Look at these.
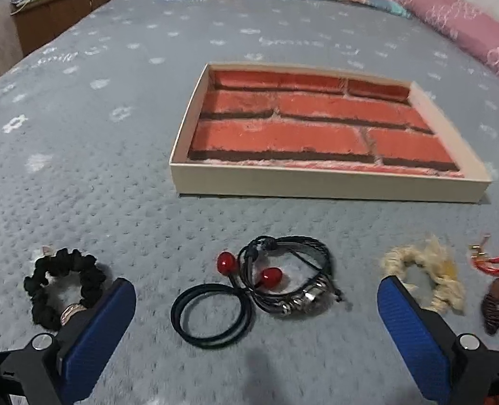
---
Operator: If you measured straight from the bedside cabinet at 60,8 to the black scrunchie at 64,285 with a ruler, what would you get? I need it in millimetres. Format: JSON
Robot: {"result_mm": 1812}
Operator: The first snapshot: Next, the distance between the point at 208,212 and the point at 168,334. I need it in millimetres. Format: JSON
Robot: {"result_mm": 110}
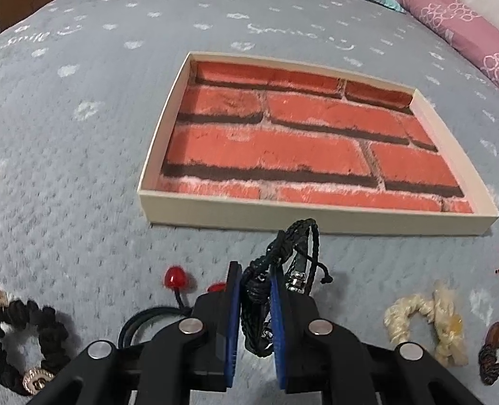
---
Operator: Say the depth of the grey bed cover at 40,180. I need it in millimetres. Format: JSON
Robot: {"result_mm": 219}
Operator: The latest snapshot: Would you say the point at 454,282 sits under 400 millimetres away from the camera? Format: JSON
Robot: {"result": true}
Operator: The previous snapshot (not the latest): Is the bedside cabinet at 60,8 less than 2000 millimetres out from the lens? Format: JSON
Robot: {"result": true}
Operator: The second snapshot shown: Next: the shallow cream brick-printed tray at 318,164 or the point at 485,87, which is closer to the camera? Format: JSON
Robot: {"result": "shallow cream brick-printed tray at 318,164"}
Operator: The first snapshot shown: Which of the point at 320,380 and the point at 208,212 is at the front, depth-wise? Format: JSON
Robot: {"result": "point at 320,380"}
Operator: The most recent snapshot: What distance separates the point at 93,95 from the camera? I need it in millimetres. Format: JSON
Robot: {"result_mm": 313}
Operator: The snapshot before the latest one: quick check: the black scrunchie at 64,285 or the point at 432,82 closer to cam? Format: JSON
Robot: {"result": "black scrunchie at 64,285"}
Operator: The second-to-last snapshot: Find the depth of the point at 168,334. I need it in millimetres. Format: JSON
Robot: {"result_mm": 177}
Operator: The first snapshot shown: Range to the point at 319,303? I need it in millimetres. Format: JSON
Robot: {"result_mm": 197}
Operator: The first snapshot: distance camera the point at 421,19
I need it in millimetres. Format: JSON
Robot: {"result_mm": 1105}
